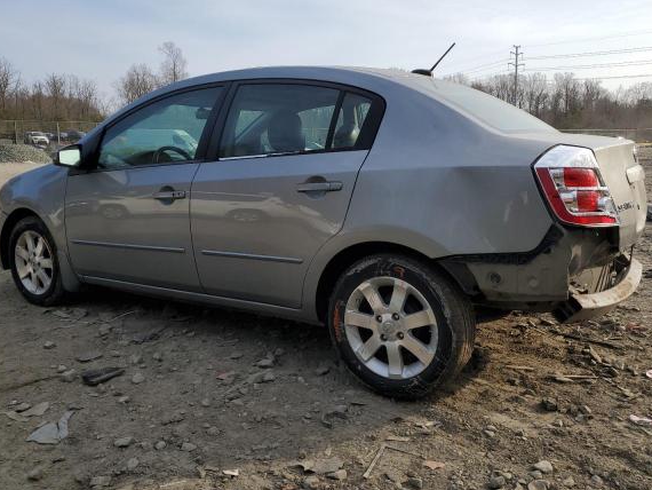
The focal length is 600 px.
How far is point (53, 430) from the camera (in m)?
2.852
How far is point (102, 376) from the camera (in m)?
3.463
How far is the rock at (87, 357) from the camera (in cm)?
378.7
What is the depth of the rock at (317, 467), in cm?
253.5
